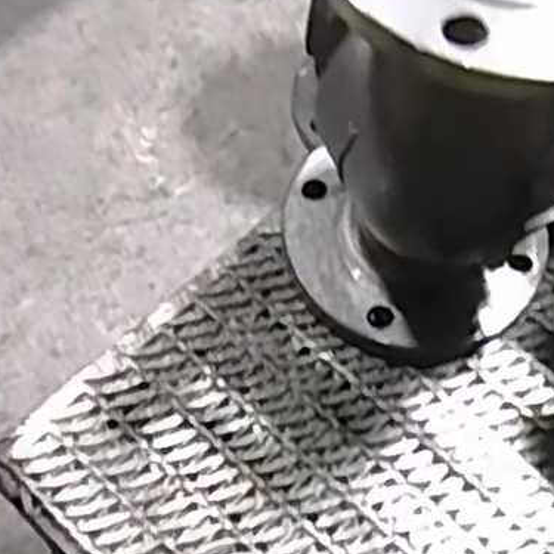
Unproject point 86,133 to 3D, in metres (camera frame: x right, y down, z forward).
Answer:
(-0.179, -0.135, 0.934)

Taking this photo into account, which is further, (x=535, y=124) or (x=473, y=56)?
(x=535, y=124)

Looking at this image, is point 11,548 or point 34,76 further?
point 34,76

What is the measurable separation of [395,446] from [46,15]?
2.064 ft

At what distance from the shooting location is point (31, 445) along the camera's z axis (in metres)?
0.574

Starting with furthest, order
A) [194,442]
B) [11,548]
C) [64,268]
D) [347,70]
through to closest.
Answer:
[64,268] > [11,548] > [194,442] > [347,70]

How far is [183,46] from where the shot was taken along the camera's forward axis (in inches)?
38.99

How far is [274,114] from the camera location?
0.932 m

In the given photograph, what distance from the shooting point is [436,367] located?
608 millimetres

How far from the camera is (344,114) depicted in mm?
508

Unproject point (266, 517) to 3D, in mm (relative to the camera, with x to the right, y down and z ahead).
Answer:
(-6, 140, 559)

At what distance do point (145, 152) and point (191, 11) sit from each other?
0.584ft

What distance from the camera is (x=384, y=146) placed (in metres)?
0.492

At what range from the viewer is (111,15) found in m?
0.999

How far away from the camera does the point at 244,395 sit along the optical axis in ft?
1.966

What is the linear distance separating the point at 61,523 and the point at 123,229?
375 millimetres

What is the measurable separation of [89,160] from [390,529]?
50.2 cm

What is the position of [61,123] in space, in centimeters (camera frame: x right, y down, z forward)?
(-20.4, -14.5, 93.9)

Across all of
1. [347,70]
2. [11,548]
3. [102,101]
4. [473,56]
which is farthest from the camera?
[102,101]

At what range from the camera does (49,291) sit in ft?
2.806

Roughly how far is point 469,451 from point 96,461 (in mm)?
225

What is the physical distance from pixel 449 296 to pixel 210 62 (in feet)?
1.432

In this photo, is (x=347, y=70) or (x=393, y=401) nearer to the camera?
(x=347, y=70)
